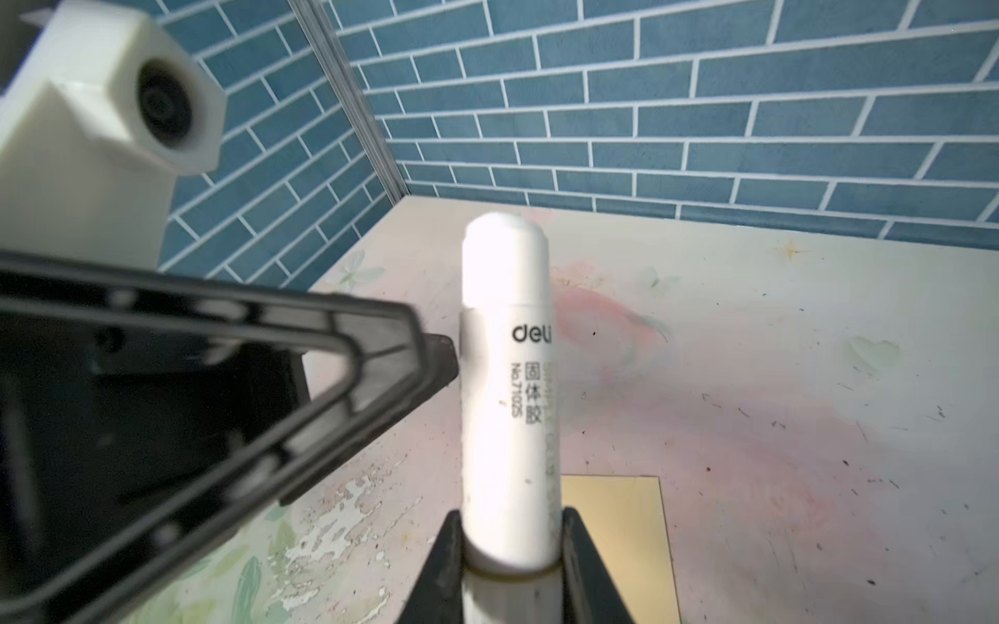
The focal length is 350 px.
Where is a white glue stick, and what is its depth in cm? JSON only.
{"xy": [511, 492], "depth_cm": 7.7}
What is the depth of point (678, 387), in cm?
33.3
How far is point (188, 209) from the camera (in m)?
0.492
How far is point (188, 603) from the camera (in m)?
0.321
